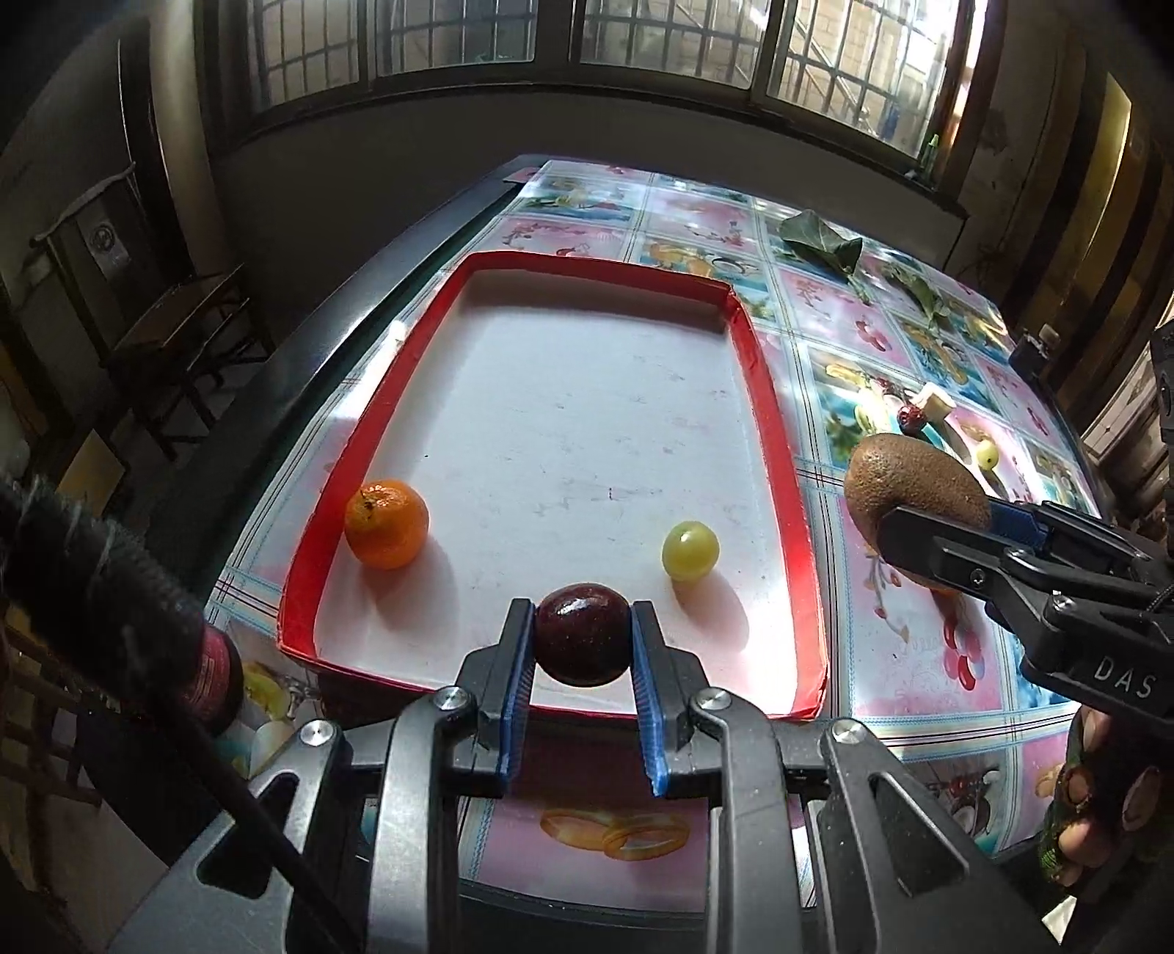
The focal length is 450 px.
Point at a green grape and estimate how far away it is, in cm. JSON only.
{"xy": [690, 548], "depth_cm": 17.6}
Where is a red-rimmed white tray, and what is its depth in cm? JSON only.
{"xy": [564, 409], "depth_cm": 24.5}
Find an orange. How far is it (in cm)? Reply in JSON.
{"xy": [385, 521], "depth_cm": 16.3}
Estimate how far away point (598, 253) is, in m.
0.373
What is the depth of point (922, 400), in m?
0.283
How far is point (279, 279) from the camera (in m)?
1.394
